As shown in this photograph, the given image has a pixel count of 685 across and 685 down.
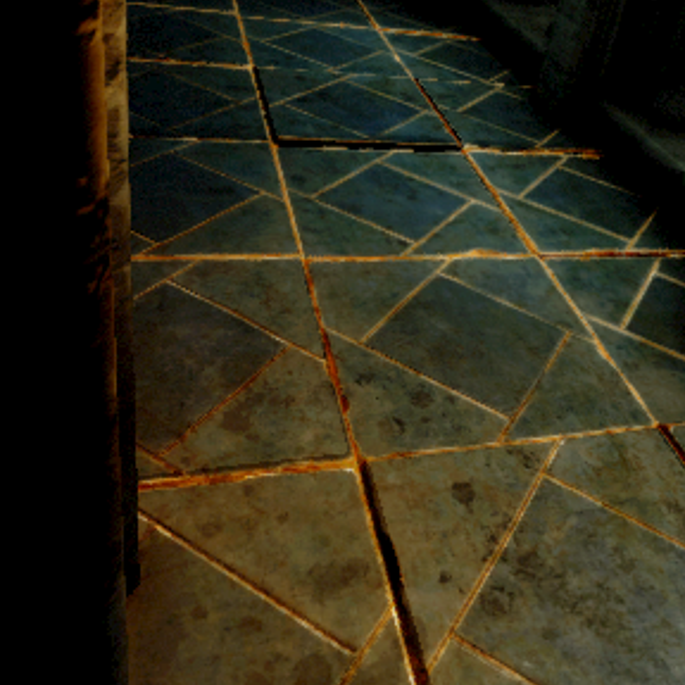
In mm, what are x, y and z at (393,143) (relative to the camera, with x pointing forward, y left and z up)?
(4174, -298, 1133)

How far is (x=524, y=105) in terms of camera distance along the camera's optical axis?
4.92m

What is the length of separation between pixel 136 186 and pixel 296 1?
353cm

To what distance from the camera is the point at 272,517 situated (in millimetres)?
2240

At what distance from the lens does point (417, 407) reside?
261 centimetres

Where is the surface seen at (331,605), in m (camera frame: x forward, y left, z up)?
(2.06, 0.01, -0.64)

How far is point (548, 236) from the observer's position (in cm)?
360

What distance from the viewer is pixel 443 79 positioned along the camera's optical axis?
17.0 feet

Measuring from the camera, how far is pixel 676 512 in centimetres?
234

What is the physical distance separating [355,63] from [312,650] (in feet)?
13.8

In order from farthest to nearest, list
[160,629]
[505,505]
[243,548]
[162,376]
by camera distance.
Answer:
[162,376] > [505,505] > [243,548] > [160,629]

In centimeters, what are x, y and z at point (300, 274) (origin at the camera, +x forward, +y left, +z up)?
(311, 15, 29)

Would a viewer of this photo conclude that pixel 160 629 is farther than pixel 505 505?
No

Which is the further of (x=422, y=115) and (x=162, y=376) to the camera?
(x=422, y=115)

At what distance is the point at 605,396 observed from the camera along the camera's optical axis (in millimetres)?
2744

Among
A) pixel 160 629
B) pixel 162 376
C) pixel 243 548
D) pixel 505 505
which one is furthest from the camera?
pixel 162 376

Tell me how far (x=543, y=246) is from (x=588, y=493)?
4.89 ft

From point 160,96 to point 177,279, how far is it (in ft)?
5.88

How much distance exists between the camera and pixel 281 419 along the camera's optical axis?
250cm

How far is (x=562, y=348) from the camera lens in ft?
9.62

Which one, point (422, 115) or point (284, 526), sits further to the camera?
point (422, 115)

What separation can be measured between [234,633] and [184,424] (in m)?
0.68

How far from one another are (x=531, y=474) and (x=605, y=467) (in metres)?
0.26
